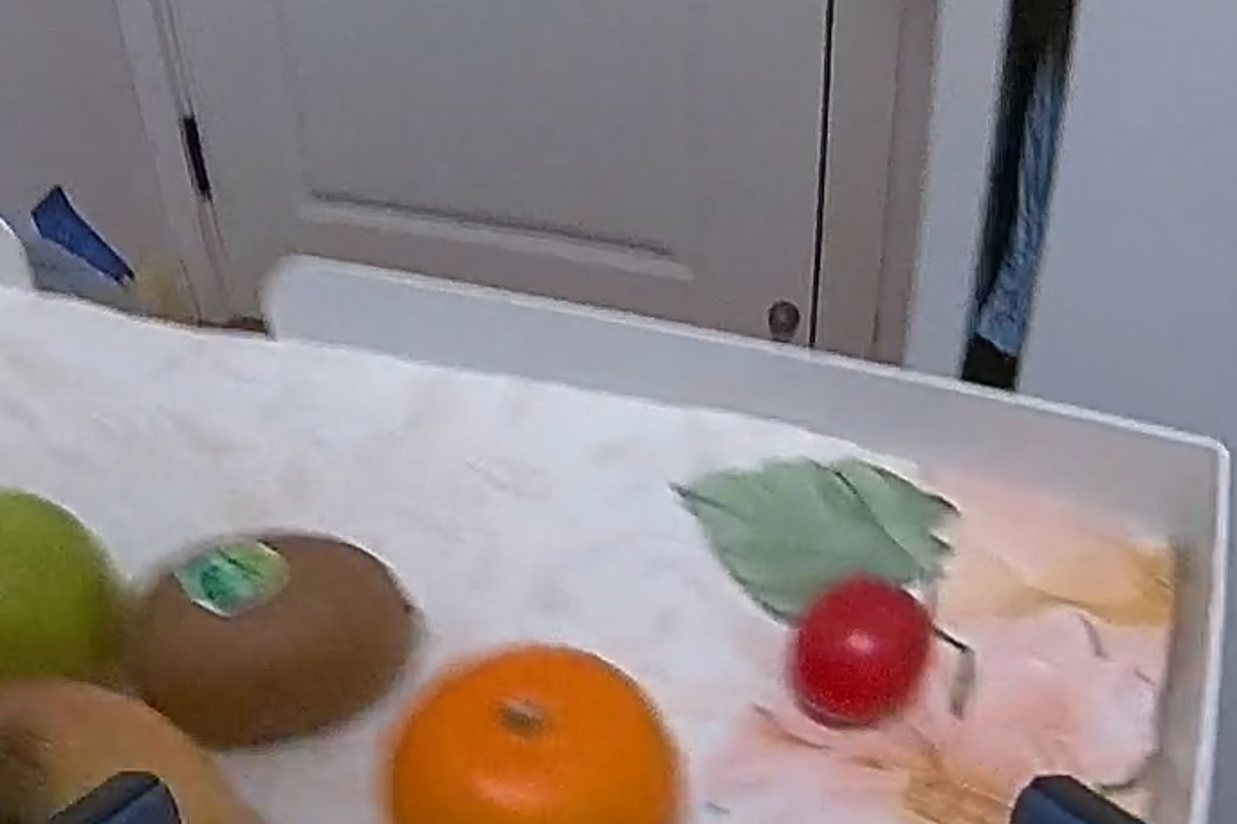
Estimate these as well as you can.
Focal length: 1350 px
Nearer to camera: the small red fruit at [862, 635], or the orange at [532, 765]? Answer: orange
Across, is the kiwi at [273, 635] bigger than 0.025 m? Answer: yep
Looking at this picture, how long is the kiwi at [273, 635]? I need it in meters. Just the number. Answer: 0.065
